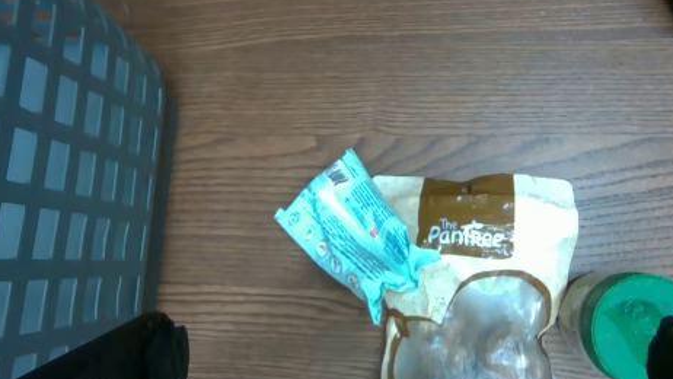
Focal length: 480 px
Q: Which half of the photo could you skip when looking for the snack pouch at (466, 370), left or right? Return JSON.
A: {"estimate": "left"}
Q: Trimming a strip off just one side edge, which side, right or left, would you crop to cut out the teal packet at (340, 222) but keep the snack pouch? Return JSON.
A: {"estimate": "left"}
